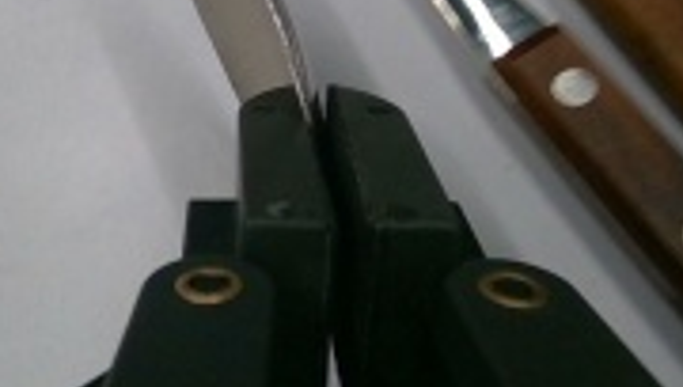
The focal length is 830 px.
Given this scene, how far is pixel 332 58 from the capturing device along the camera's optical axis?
0.135 meters

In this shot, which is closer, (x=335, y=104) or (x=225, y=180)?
(x=335, y=104)

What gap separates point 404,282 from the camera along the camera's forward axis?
3.03 inches

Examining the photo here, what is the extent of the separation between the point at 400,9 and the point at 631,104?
0.038 m

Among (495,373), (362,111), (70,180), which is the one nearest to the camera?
(495,373)

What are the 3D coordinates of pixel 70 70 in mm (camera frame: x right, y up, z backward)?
(-45, 20, -132)

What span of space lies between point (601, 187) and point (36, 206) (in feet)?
0.276

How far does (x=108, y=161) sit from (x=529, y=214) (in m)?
0.065

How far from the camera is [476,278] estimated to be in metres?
0.074

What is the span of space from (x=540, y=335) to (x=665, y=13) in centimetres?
7.9

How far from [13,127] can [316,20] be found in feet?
0.174

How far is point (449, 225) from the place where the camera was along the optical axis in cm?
7.7

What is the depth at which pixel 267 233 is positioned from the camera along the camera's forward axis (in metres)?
0.076

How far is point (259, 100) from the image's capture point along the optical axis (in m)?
0.098

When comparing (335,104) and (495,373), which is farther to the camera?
(335,104)

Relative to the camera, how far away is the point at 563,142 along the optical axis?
0.410ft

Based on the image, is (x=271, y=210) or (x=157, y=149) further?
(x=157, y=149)

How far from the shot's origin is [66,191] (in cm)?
12.6

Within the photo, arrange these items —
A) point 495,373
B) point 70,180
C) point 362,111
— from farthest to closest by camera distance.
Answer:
1. point 70,180
2. point 362,111
3. point 495,373

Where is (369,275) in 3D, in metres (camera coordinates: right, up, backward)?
(0.002, -0.007, -0.077)

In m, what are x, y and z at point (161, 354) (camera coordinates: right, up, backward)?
(-0.014, -0.012, -0.062)

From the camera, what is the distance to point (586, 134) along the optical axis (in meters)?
0.123
